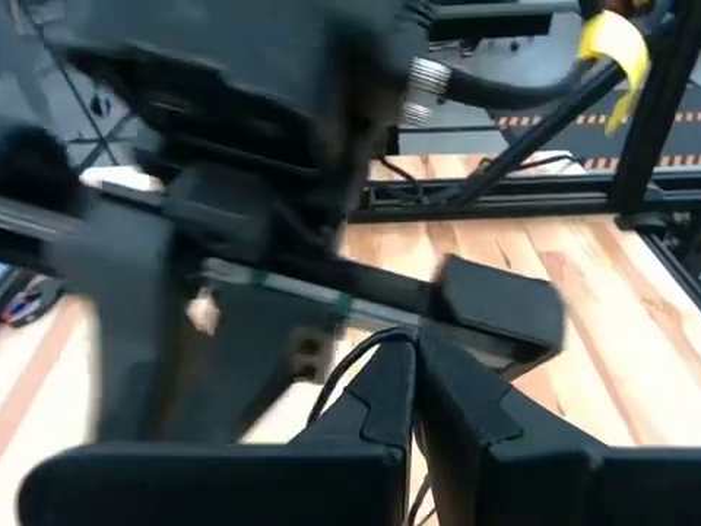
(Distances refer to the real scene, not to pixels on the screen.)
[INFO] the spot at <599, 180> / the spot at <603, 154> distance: 187.0 centimetres
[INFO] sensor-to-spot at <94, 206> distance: 12.2 centimetres
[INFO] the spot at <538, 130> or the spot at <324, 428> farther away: the spot at <538, 130>
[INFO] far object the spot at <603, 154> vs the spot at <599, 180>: the spot at <603, 154>
